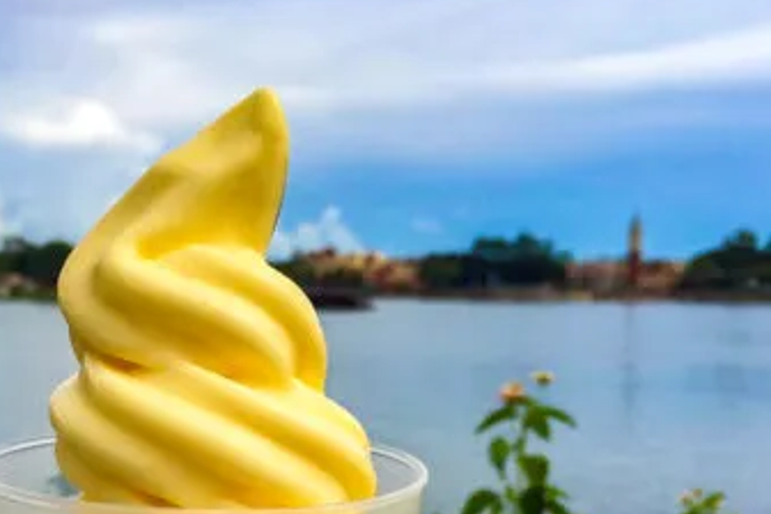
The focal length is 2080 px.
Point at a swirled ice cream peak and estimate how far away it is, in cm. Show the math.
Location: (203, 343)
Endpoints: (189, 141), (212, 508)
Apparent span = √((212 − 189)² + (508 − 141)²) = 368 px
Actual span ≈ 6.9 cm
Distance from the camera = focal length × actual span ÷ apparent span = 2080 × 6.9 ÷ 368 = 39.0 cm
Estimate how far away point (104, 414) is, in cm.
38.7
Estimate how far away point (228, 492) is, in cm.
38.1
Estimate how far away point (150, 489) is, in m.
0.382
